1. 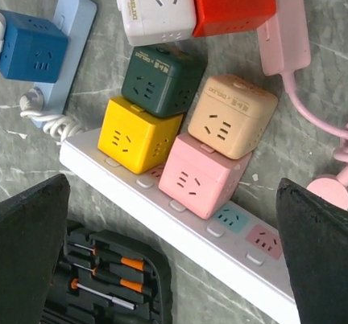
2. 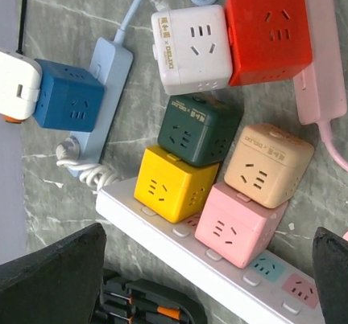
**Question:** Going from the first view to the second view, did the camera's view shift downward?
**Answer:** no

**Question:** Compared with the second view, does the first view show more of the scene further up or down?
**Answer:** down

